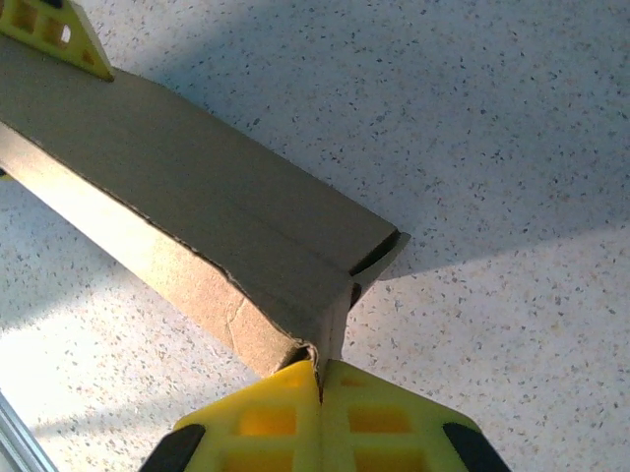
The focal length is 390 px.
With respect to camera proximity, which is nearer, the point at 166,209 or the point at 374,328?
the point at 166,209

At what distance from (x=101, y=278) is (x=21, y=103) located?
0.179 metres

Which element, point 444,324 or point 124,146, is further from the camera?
point 444,324

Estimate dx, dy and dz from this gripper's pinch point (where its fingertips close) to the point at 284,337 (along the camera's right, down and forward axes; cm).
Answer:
(-0.9, -1.1, 0.1)

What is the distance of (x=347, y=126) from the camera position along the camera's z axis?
25.4cm

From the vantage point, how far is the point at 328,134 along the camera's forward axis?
25.7cm

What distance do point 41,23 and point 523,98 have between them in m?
0.254

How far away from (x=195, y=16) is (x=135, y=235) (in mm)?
234

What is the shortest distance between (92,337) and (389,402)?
0.290 metres

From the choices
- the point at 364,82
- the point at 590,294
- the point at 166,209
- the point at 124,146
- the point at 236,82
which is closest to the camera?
the point at 166,209

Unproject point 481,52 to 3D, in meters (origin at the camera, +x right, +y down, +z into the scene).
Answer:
(0.103, -0.117, 0.238)

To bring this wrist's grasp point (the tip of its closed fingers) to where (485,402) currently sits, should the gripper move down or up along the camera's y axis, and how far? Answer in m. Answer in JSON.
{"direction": "down", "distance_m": 0.063}

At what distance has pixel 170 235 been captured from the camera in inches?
4.38

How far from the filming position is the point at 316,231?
159 millimetres

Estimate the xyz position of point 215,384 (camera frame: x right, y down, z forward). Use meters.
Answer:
(-0.071, 0.101, 0.267)

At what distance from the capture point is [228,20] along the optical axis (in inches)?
10.88

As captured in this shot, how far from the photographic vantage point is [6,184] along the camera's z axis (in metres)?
0.314

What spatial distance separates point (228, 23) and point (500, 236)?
23.8 cm

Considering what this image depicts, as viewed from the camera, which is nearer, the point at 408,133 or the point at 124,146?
the point at 124,146

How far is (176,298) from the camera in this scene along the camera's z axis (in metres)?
0.119

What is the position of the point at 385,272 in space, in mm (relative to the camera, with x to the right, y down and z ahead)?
(44, 21, 246)

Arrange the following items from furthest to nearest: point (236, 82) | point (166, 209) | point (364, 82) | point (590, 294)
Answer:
point (236, 82) → point (364, 82) → point (590, 294) → point (166, 209)

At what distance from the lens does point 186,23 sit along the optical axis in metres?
0.284

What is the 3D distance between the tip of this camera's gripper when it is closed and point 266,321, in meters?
0.020

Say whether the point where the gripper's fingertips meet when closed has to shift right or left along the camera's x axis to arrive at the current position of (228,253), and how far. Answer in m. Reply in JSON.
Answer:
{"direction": "left", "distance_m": 0.027}

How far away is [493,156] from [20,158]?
9.30 inches

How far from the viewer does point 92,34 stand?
18.2cm
